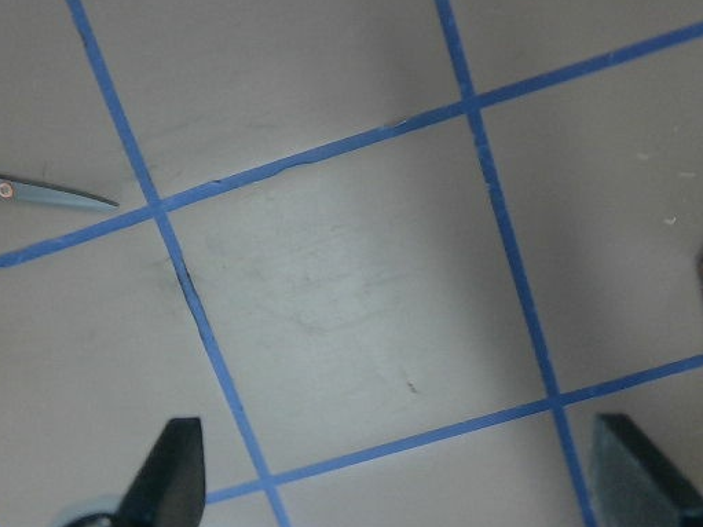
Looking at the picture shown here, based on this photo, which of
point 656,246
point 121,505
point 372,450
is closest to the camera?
point 121,505

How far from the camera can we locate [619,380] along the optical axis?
19.26 inches

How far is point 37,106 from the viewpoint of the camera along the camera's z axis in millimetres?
454

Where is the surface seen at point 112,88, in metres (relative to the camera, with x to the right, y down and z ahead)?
(-0.168, -0.123, 0.449)

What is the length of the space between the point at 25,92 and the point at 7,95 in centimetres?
1.3

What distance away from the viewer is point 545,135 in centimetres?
44.6

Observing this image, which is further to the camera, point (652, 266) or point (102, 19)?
point (652, 266)

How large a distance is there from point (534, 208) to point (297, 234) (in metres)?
0.171

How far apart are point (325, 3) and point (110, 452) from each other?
382 mm

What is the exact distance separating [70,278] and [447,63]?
31.8 cm

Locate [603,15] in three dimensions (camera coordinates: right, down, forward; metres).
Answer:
(0.168, -0.166, 0.426)

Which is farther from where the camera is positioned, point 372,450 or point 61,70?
point 372,450

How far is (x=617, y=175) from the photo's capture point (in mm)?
451

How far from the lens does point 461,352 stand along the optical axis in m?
0.488

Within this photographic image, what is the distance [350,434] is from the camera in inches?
20.02

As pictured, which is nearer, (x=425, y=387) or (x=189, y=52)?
(x=189, y=52)

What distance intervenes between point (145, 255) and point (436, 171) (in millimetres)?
223

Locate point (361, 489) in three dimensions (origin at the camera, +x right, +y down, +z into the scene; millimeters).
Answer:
(8, 181, 521)

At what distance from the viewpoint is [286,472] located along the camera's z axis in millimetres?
519

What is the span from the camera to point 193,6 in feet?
1.421

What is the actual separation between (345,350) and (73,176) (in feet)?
0.779

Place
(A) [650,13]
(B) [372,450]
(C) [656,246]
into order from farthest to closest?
(B) [372,450] → (C) [656,246] → (A) [650,13]

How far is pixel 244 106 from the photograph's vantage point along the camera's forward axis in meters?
0.449
